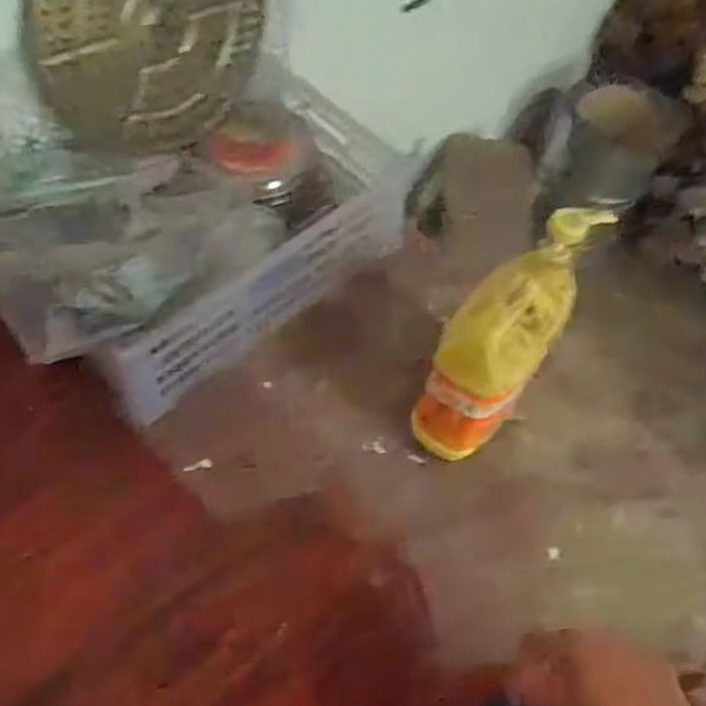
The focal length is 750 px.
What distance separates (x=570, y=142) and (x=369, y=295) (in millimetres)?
830

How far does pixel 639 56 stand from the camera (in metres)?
1.542

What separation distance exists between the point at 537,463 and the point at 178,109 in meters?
0.540

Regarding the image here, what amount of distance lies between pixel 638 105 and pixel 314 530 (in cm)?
107.2

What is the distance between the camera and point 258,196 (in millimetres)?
885

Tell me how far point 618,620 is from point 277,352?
43.8cm

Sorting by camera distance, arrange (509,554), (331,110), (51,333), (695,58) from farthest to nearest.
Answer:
(695,58) → (331,110) → (509,554) → (51,333)

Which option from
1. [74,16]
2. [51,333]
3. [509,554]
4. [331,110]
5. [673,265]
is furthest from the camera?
[673,265]

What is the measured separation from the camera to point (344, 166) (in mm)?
904

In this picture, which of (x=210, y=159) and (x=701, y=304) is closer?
(x=210, y=159)

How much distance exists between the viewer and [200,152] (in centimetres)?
85.4

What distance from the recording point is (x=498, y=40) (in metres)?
1.552

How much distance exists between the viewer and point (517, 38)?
1.562m

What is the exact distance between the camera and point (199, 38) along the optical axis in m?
0.805

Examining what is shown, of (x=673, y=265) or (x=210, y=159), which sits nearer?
(x=210, y=159)

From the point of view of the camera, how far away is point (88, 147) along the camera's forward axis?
0.783 m

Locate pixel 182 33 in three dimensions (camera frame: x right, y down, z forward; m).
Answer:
(-0.181, -0.331, 0.791)

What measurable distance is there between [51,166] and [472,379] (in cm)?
48.4

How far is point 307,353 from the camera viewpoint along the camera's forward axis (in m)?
0.825

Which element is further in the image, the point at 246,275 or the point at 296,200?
the point at 296,200

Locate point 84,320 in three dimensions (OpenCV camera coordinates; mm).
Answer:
(-241, -29, 653)

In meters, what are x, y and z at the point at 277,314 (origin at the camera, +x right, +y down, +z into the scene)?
(-0.086, -0.042, 0.831)

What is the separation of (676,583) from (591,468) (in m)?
0.133
